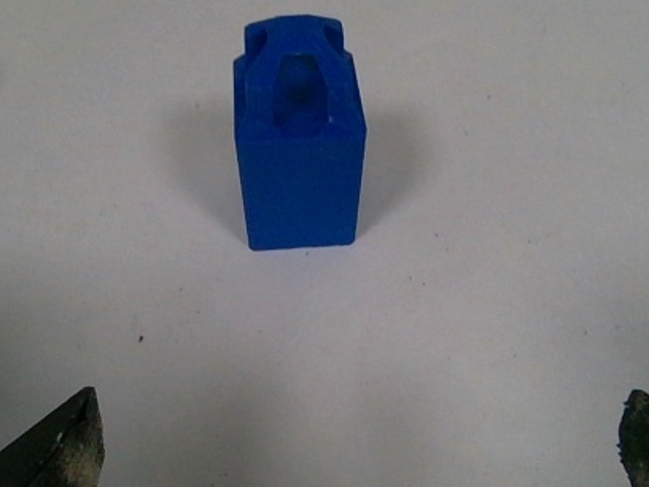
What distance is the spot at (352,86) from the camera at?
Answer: Depth: 0.224 m.
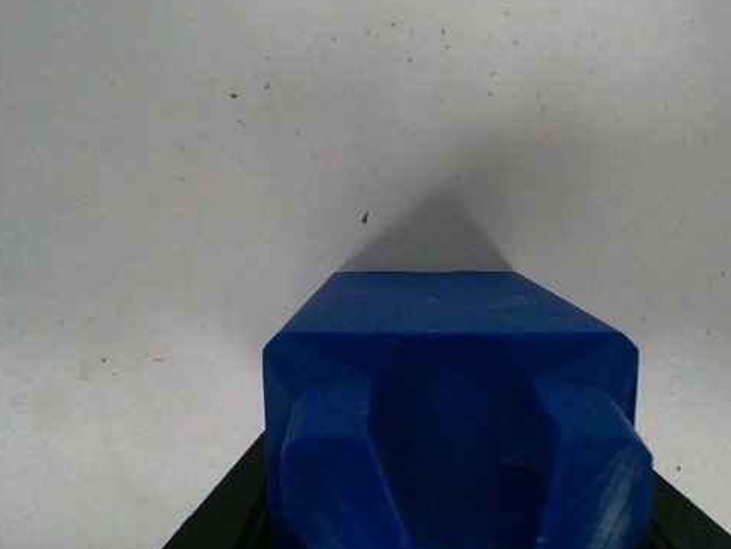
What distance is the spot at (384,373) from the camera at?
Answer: Depth: 0.074 m.
